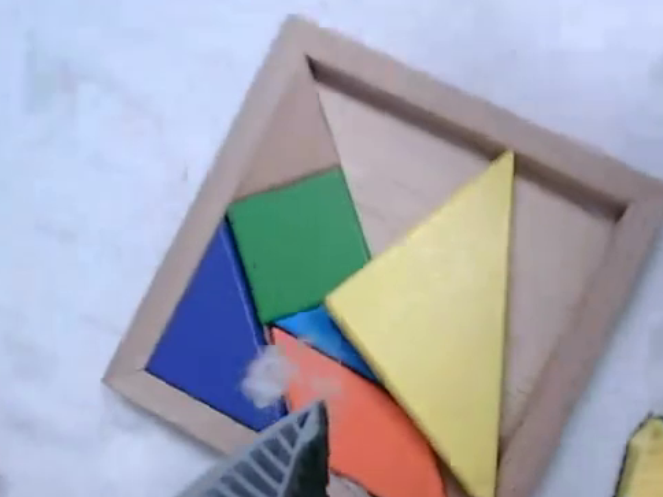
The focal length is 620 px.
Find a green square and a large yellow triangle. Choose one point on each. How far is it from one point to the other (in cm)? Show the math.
Green square: at (299, 241), depth ~ 16.5 cm
Large yellow triangle: at (437, 327), depth ~ 16.0 cm
Offset in the image plane ~ 4.2 cm
Depth offset = 16.5 - 16.0 = 0.5 cm
Straight-line distance = sqrt(offset in the image plane**2 + depth offset**2) = sqrt(4.2**2 + 0.5**2) = 4.2 cm
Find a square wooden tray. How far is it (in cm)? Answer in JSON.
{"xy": [636, 244], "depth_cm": 15.9}
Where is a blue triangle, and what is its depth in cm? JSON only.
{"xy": [207, 333], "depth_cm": 16.7}
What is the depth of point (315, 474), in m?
0.118
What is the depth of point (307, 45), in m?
0.164
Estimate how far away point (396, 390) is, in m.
0.158
